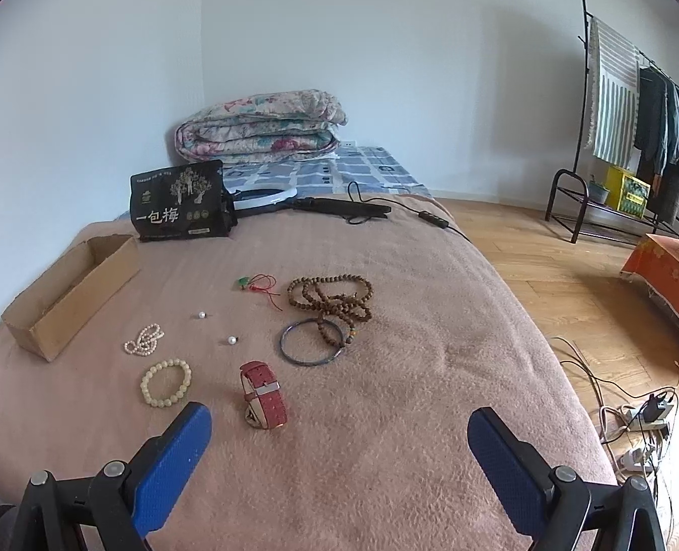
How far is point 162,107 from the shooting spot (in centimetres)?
106.8

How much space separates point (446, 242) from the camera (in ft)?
1.798

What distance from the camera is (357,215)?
0.646 meters

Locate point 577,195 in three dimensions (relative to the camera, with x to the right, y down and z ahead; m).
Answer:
(1.467, -0.555, 1.471)

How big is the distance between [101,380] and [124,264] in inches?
9.13

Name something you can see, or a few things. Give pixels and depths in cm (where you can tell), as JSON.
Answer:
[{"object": "wooden floor", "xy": [560, 287], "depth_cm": 104.3}, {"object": "black snack bag", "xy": [179, 201], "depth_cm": 56.1}, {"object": "clothes rack", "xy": [636, 116]}, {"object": "folded floral quilt", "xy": [261, 126], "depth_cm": 120.0}]

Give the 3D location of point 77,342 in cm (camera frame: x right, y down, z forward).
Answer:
(-37.5, 8.0, 31.8)

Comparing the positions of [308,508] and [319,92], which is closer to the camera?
[308,508]

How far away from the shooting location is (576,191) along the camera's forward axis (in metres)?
1.580

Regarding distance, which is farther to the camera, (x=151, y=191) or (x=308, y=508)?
(x=151, y=191)

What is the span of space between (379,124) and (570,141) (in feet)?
4.561

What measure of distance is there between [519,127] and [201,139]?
6.067ft

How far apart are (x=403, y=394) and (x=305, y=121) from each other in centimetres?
122.2

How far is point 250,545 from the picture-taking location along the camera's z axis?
145mm

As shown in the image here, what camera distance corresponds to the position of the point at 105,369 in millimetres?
282

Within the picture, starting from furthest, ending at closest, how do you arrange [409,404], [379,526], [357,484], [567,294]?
[567,294] → [409,404] → [357,484] → [379,526]

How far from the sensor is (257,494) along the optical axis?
0.184 meters

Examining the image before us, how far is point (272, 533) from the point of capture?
0.155 meters
